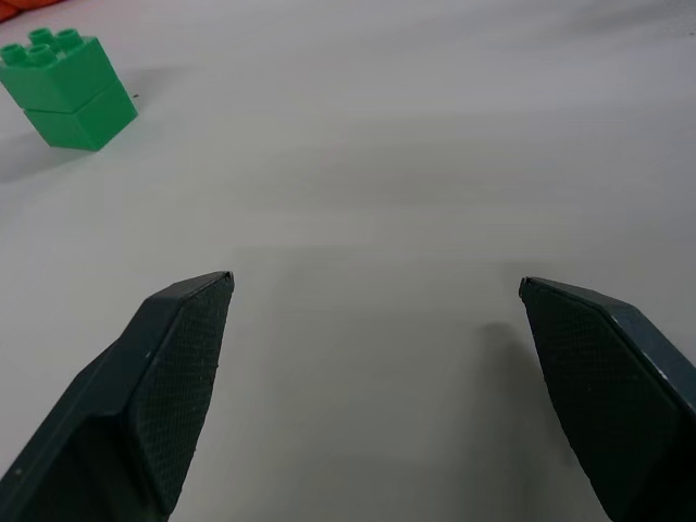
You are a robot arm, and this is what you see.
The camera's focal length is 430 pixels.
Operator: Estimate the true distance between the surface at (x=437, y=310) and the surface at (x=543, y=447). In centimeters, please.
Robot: Around 4.1 centimeters
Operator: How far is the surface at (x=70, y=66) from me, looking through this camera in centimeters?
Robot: Around 19.9 centimeters
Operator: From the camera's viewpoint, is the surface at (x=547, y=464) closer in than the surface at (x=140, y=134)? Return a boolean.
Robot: True
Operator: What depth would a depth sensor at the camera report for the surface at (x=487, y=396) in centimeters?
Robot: Around 9.4 centimeters
